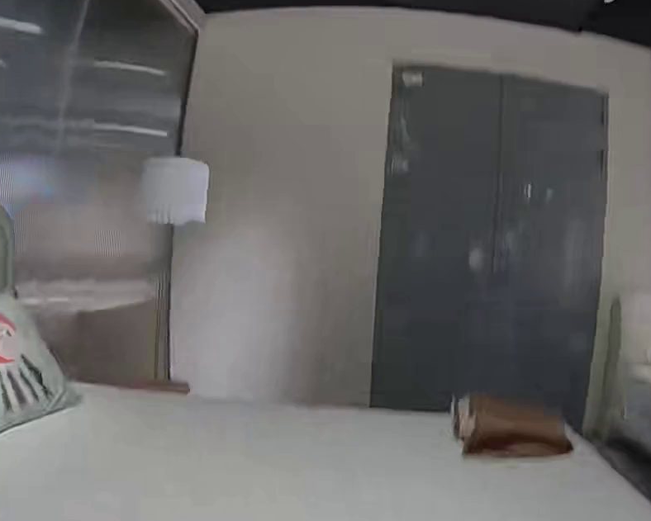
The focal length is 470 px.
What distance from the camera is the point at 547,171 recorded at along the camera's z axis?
9.138 ft

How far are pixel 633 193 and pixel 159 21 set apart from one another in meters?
3.231

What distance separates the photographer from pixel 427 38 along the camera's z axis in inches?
116.10

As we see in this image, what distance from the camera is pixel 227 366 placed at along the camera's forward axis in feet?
9.887

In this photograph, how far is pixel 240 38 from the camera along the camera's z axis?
3164 millimetres

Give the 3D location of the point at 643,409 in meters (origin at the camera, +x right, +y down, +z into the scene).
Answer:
(1.732, 0.758, 2.059)

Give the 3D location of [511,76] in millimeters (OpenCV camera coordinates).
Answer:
(1161, -1275, 2848)

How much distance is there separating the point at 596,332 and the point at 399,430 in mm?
2203

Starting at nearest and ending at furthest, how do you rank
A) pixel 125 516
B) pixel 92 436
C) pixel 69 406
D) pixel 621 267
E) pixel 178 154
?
pixel 125 516
pixel 92 436
pixel 69 406
pixel 621 267
pixel 178 154

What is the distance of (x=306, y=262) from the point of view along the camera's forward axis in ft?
9.775

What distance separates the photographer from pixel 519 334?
9.084ft

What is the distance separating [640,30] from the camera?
2737 mm

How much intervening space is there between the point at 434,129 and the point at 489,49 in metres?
0.710

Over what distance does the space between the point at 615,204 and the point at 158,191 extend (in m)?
2.732

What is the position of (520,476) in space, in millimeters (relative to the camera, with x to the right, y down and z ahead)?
(388, 430, 816)

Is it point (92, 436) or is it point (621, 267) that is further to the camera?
point (621, 267)

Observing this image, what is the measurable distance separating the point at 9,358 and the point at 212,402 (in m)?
0.608

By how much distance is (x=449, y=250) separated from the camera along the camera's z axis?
2863mm

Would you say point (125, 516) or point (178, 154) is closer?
point (125, 516)

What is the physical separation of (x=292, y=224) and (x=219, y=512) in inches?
95.25

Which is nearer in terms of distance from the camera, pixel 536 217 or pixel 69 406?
pixel 69 406

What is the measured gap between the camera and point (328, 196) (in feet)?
9.794

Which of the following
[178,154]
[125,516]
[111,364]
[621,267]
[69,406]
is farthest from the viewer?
[178,154]
